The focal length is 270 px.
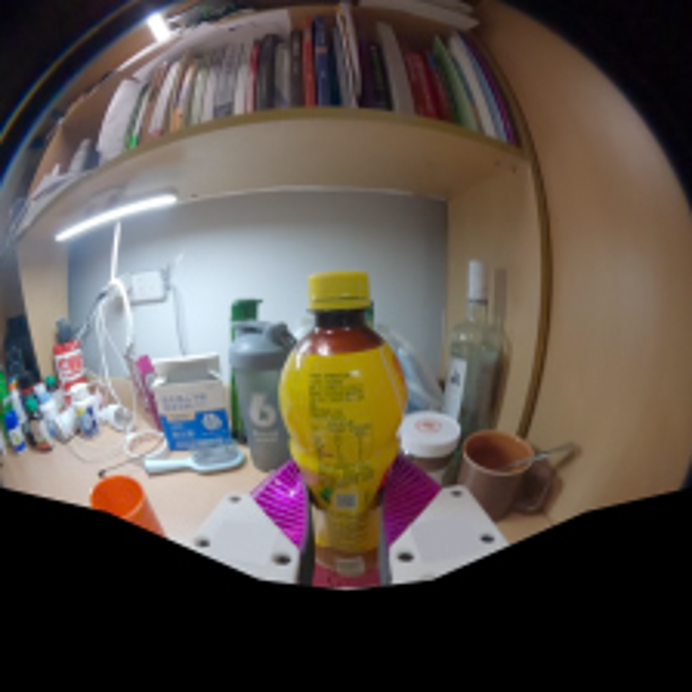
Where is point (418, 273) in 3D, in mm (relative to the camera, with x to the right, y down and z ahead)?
(163, -164, 593)

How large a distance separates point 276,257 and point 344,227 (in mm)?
164

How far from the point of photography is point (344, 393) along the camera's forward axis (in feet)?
0.283

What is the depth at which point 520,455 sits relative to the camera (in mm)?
279

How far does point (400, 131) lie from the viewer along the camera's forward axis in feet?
0.751

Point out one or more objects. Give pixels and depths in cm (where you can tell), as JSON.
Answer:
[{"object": "yellow bottle", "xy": [341, 418], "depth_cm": 8.7}, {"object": "mug", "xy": [502, 471]}, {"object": "box", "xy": [193, 400], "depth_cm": 37.8}, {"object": "jar", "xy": [430, 443], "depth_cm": 28.1}, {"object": "bookshelf", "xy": [295, 78]}, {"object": "desk", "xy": [186, 489], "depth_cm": 29.8}]

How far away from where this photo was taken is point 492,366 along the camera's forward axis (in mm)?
341

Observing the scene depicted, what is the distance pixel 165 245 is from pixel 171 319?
189mm

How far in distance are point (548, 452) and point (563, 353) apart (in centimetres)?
12.1

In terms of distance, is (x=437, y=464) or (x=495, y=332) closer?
(x=437, y=464)

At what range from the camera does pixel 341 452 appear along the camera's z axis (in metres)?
0.091

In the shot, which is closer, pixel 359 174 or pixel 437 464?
pixel 437 464

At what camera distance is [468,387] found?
34.7 cm

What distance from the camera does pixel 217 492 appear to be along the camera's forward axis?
308 millimetres

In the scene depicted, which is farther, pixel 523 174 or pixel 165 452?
pixel 165 452

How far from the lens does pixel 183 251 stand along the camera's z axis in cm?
53.1

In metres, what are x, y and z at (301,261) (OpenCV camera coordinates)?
(-0.102, -0.183, 0.566)

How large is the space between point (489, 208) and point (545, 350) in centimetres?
23.4
